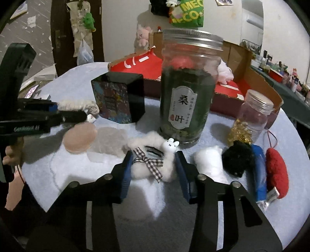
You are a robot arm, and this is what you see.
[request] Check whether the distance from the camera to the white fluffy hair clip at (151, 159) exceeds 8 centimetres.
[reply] yep
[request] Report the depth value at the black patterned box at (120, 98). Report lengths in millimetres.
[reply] roughly 145 millimetres
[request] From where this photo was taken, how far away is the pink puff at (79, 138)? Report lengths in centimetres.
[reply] roughly 13.7 centimetres
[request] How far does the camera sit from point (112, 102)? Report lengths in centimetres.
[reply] roughly 15.6 centimetres
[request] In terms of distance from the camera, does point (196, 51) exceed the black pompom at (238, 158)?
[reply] nope
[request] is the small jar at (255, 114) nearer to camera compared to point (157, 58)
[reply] yep
